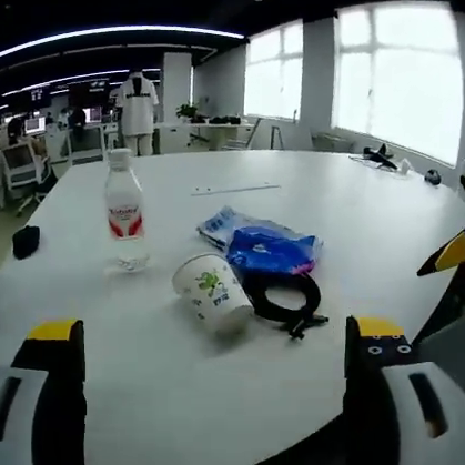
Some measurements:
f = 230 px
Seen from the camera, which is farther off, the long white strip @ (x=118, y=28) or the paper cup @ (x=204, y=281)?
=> the long white strip
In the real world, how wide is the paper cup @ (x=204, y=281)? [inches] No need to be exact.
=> roughly 2 in
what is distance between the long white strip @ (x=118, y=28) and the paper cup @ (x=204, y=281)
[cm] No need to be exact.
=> roughly 470 cm
